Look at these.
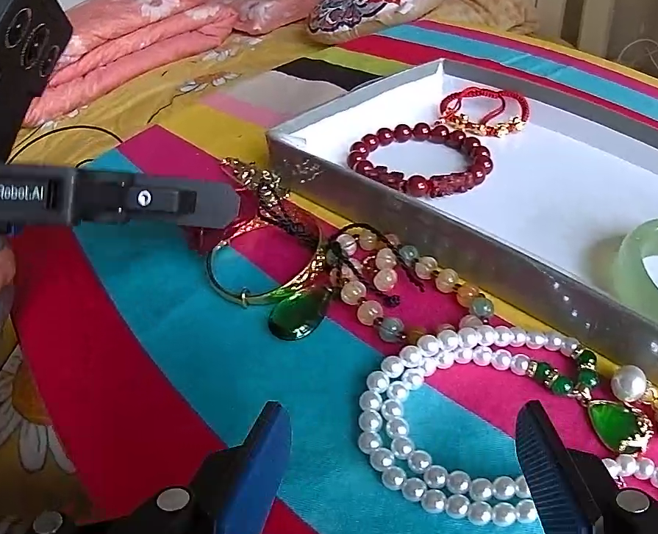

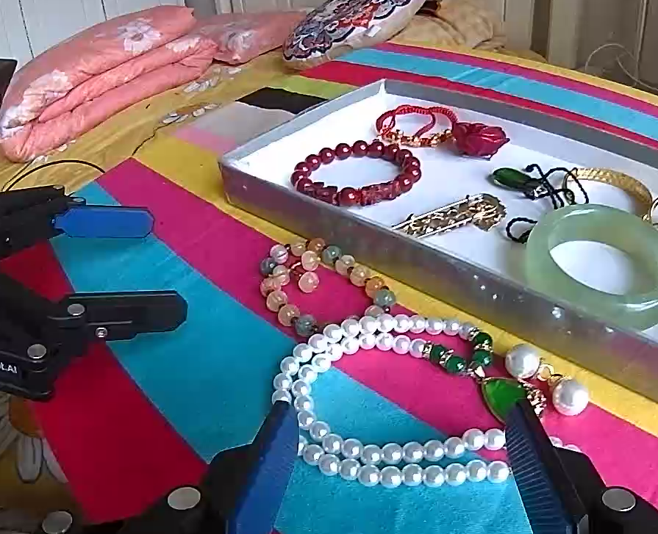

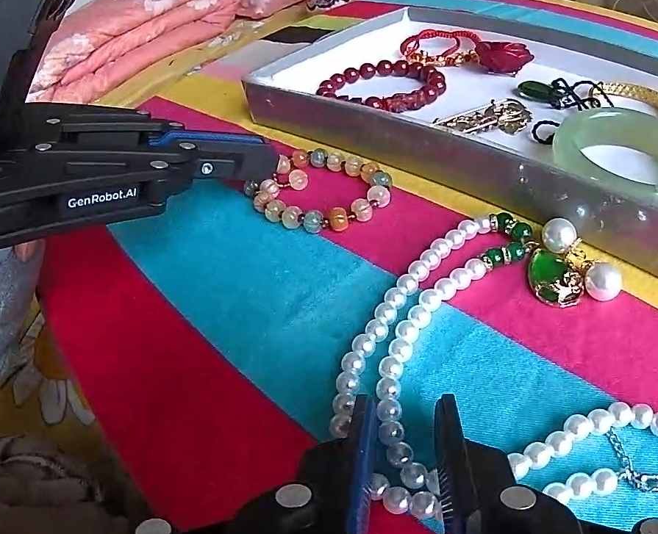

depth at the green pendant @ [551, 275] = 0.146 m.
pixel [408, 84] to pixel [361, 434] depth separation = 0.183 m.
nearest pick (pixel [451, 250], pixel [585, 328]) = Pixel [585, 328].
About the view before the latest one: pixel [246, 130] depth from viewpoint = 0.395 m.
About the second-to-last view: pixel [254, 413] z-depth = 0.172 m.
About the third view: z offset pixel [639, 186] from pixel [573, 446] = 0.037 m.
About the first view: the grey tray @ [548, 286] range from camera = 0.151 m.
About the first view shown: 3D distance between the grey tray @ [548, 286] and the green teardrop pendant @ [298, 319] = 0.097 m.
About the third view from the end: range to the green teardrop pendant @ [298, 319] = 0.179 m.
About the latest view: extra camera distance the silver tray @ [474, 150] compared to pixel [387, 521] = 0.062 m.
